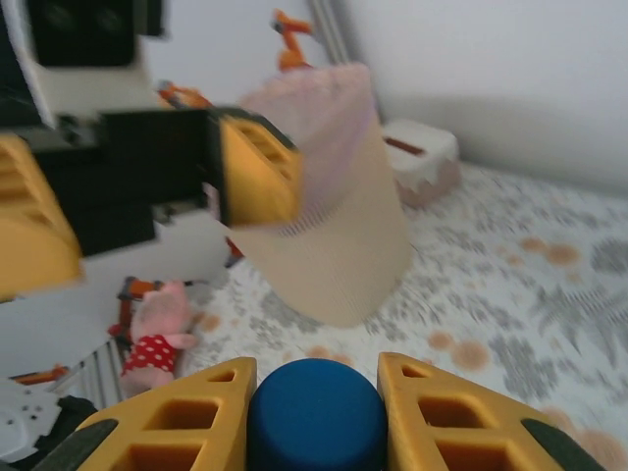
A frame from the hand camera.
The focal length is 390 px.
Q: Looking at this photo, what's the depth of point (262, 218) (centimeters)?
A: Depth: 18.8 cm.
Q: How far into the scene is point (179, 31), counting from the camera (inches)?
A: The camera is 26.9 in from point (179, 31).
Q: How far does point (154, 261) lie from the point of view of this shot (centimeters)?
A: The depth is 79.8 cm.
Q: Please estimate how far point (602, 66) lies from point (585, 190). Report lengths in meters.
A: About 0.177 m apart.
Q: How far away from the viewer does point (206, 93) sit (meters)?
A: Somewhere near 0.745 m.
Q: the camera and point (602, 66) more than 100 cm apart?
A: no
